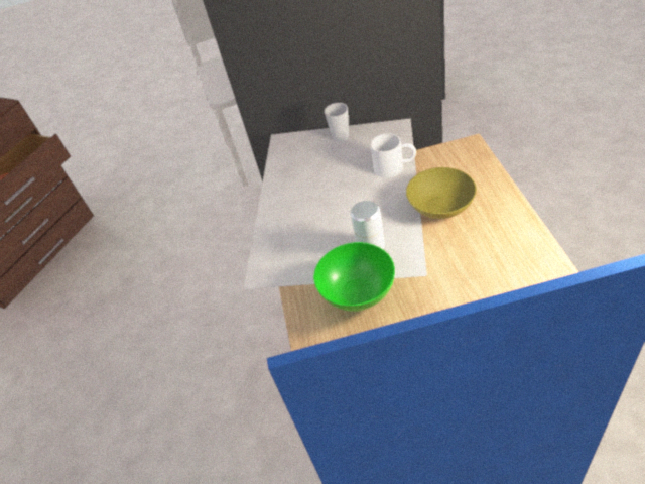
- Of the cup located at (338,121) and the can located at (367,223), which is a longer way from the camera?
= cup
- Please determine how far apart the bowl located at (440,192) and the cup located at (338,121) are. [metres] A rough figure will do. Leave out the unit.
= 0.4
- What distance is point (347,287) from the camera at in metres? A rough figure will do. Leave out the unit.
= 1.2
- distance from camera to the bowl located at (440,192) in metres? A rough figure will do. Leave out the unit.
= 1.4
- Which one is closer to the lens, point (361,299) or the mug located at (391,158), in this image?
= point (361,299)
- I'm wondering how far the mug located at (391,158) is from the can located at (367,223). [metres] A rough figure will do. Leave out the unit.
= 0.3
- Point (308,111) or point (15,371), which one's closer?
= point (308,111)
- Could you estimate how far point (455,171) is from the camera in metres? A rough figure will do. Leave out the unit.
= 1.4
